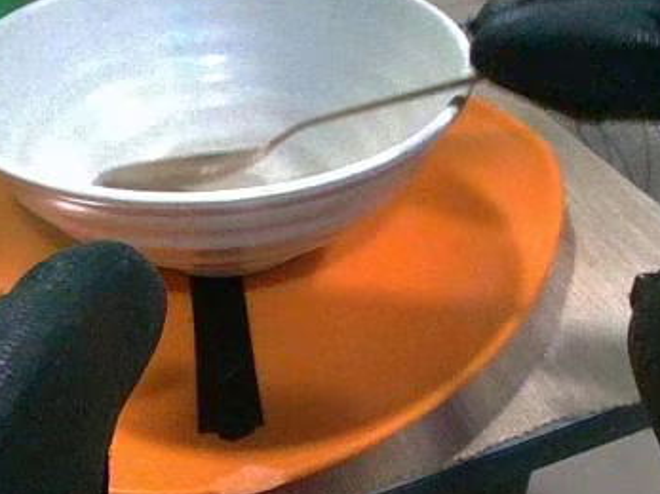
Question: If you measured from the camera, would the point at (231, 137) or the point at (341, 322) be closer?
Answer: The point at (341, 322)

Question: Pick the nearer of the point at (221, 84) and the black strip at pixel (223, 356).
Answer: The black strip at pixel (223, 356)

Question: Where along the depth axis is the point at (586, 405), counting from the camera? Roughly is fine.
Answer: Roughly 211mm

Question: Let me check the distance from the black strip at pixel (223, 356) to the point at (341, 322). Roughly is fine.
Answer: Roughly 37mm

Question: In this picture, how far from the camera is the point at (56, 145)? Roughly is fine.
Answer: Roughly 257mm

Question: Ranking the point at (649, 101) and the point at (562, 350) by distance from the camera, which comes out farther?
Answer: The point at (562, 350)

